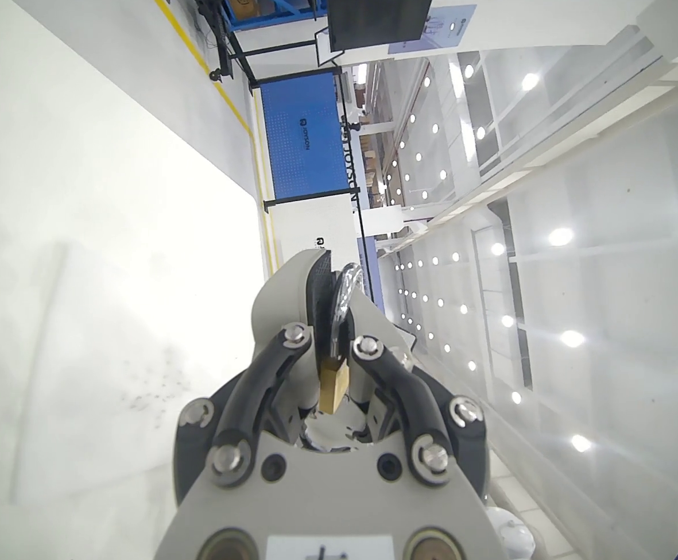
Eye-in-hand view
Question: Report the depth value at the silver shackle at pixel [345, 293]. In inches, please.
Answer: Close to 4.4 inches.

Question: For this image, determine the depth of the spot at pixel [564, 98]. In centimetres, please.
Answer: Estimated at 348.9 centimetres.

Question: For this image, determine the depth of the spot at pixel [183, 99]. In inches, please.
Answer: Its depth is about 68.8 inches.

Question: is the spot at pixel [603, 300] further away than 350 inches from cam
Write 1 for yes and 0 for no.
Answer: 0

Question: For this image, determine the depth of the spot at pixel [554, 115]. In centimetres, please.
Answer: Roughly 371.6 centimetres from the viewpoint.

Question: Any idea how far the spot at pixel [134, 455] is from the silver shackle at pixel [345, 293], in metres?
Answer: Somewhere around 0.317 metres.

